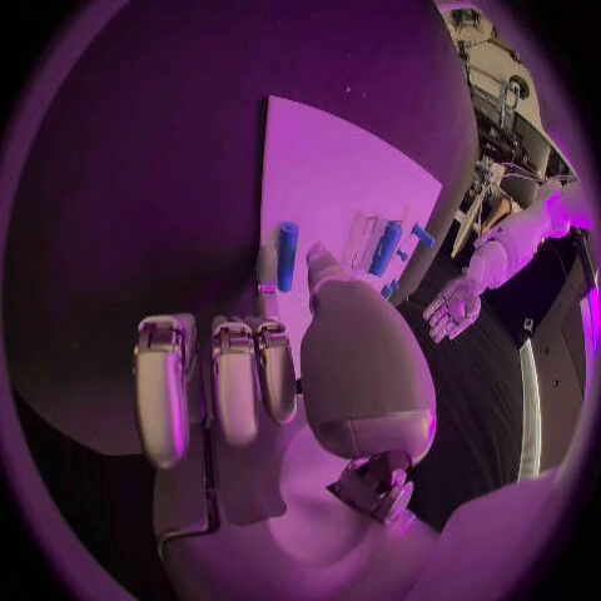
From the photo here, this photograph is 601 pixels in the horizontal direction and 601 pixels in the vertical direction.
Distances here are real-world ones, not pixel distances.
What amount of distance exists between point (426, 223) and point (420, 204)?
0.09 metres

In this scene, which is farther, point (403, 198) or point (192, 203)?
point (403, 198)

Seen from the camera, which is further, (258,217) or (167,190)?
(258,217)

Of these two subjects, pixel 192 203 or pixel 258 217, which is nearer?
pixel 192 203

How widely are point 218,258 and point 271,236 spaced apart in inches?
1.70

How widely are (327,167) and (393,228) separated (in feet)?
0.36

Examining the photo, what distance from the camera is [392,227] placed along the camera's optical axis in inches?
7.00

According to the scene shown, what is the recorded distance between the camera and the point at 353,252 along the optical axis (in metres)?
0.20

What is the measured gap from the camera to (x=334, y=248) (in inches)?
7.15

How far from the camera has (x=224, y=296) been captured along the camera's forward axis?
14.0 centimetres

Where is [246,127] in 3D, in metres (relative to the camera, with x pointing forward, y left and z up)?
(0.077, 0.030, 0.081)

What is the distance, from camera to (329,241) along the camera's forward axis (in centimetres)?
17.0

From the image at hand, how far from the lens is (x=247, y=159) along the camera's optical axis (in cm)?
9.0

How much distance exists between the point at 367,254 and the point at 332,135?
129 mm

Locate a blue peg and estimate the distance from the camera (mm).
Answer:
(288,257), 134 mm

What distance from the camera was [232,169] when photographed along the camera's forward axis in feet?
0.29

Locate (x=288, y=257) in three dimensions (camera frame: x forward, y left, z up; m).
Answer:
(0.134, 0.006, 0.027)

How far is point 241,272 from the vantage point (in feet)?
0.45
